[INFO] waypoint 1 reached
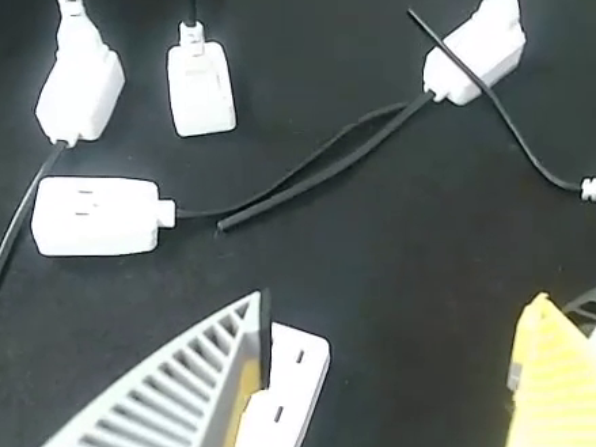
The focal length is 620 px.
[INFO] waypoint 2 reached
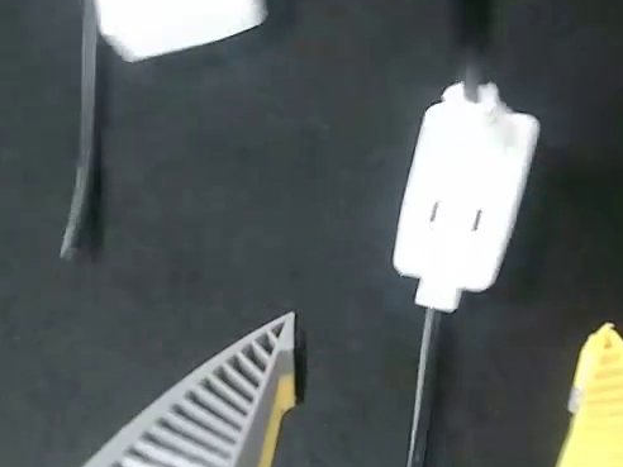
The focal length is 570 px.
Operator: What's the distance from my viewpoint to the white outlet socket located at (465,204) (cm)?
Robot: about 14.5 cm
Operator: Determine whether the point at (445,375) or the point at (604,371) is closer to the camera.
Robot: the point at (604,371)
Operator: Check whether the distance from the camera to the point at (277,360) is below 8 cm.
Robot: no
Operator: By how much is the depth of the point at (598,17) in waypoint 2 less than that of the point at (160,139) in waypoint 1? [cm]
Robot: 14.0 cm
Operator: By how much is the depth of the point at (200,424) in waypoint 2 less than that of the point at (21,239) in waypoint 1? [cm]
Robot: 18.0 cm
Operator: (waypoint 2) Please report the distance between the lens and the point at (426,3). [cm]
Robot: about 17.8 cm
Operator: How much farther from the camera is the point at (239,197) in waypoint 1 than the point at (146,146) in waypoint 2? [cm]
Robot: 8.7 cm
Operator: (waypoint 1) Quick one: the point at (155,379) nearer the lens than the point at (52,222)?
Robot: yes
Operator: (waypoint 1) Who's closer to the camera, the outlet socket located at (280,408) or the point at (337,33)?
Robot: the outlet socket located at (280,408)
